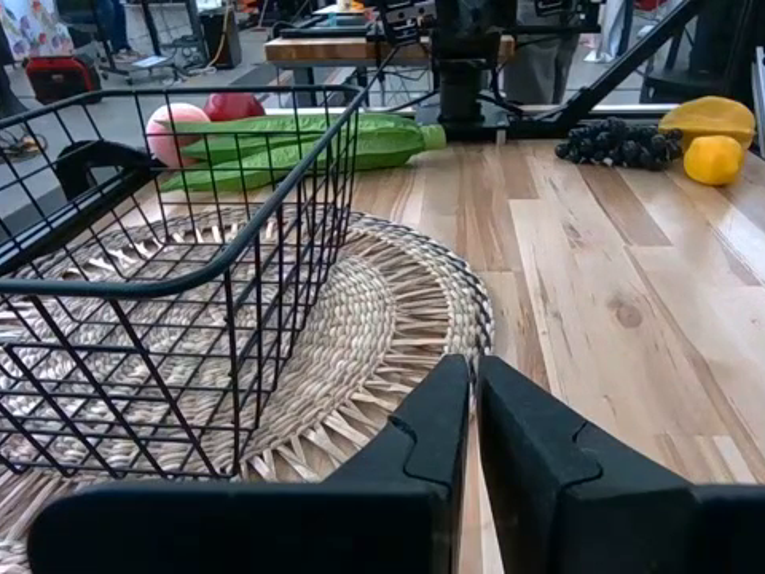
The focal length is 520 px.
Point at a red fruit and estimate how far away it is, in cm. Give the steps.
Pixel: (228, 106)
Edge pixels: (206, 106), (262, 106)
Span in pixels = 262 − 206 = 56 px
Physical span ≈ 6.7 cm
Distance from the camera = focal length × physical span / span in pixels = 520 × 6.7 / 56 = 62.2 cm
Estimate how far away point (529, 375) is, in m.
0.316
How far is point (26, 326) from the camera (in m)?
0.343
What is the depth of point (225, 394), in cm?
29.9
